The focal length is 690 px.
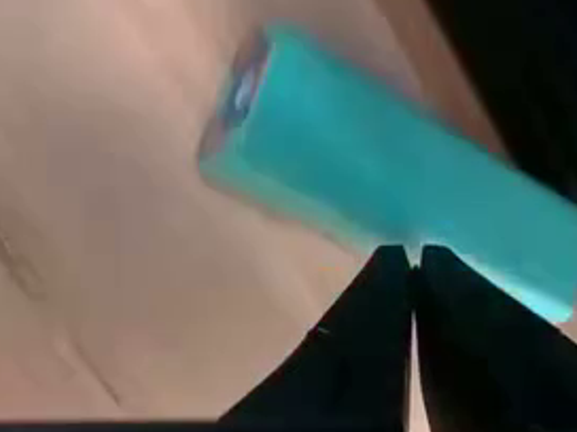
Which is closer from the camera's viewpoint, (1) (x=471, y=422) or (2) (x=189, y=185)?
(1) (x=471, y=422)

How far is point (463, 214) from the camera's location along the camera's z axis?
0.12 meters

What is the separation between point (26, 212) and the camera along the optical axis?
0.342ft

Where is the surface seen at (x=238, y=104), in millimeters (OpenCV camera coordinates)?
(-8, -18, 110)

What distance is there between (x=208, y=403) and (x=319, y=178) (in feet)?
0.13

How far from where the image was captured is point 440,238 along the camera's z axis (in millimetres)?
115

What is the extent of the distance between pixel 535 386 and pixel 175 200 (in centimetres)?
6.8

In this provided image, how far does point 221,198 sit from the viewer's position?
0.388ft

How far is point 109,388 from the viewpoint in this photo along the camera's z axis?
0.11 meters

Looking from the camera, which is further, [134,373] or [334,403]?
[134,373]

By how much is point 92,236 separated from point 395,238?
0.154 feet

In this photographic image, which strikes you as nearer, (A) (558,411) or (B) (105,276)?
(A) (558,411)

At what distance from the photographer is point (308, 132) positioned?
108 millimetres

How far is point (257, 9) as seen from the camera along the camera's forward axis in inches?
4.91

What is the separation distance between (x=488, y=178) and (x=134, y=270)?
0.06 m

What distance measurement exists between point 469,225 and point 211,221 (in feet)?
0.14

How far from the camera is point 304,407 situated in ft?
0.20

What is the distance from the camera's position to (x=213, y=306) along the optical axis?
0.12 meters

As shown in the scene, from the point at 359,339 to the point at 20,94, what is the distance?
65mm

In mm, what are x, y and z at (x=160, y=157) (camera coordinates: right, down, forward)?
(-20, -10, 114)

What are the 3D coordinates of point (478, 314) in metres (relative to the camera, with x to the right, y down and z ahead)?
(0.022, 0.011, 0.079)
